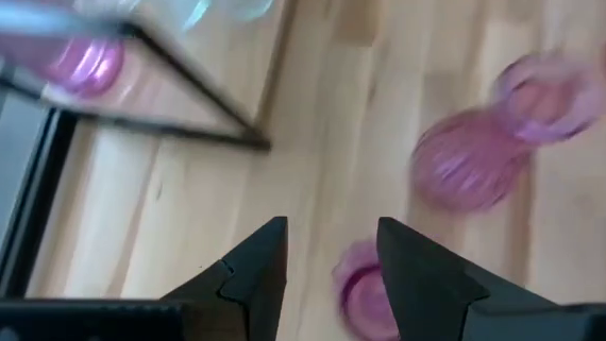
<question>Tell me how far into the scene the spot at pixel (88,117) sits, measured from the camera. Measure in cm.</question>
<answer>Approximately 32.5 cm.</answer>
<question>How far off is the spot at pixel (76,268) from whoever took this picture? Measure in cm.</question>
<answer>About 30.7 cm.</answer>
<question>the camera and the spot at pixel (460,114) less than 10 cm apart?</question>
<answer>nope</answer>
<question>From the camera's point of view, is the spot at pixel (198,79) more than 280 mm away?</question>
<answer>nope</answer>
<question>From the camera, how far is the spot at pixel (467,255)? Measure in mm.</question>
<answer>249 mm, roughly.</answer>
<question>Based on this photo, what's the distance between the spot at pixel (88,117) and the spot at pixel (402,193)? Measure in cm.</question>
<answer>About 29.4 cm apart.</answer>
